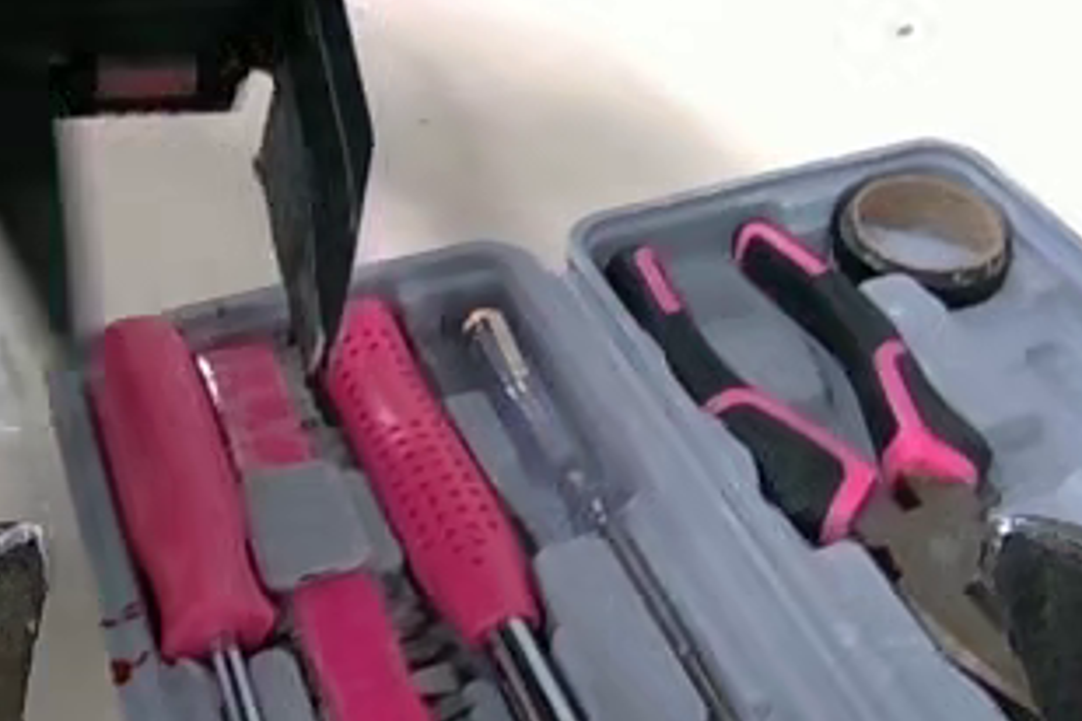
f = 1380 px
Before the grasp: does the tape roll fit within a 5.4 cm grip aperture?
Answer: Yes
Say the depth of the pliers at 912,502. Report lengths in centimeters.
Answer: About 27.7 cm
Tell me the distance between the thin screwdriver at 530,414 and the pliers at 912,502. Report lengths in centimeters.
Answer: About 8.1 cm
